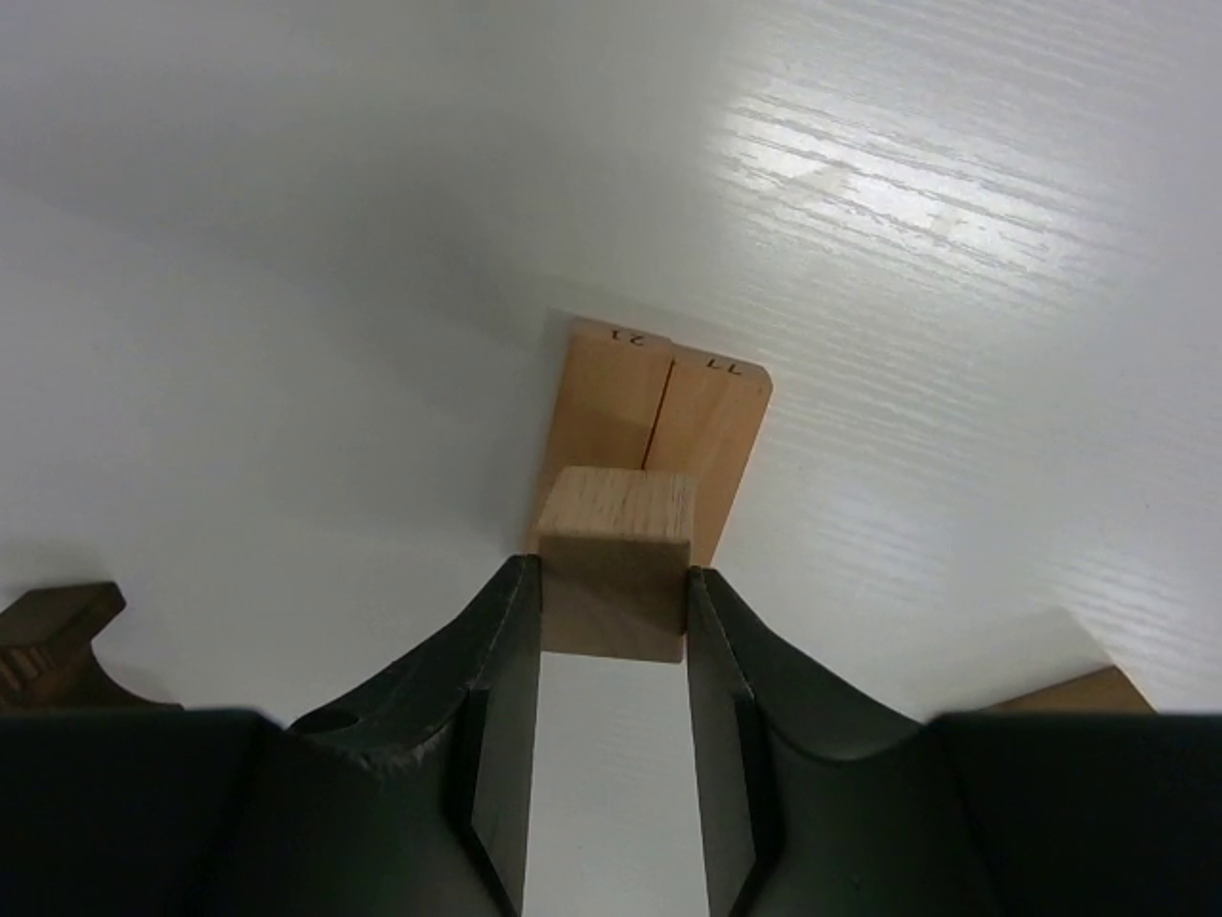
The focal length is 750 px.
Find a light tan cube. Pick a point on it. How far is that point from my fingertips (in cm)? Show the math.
Where the fingertips would meet: pixel (610, 577), depth ≈ 14.9 cm
Light tan cube: pixel (613, 564), depth ≈ 14.0 cm
Ahead = object depth - fingertip depth = 14.0 - 14.9 = -0.9 cm
Right of the fingertips ≈ 0.1 cm
Down from the fingertips ≈ -0.4 cm
Straight-line distance = √(ahead² + right² + down²) = √((-0.9)² + 0.1² + (-0.4)²) = 1.0 cm
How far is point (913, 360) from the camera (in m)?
0.186
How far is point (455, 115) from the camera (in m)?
0.165
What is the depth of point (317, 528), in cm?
21.3
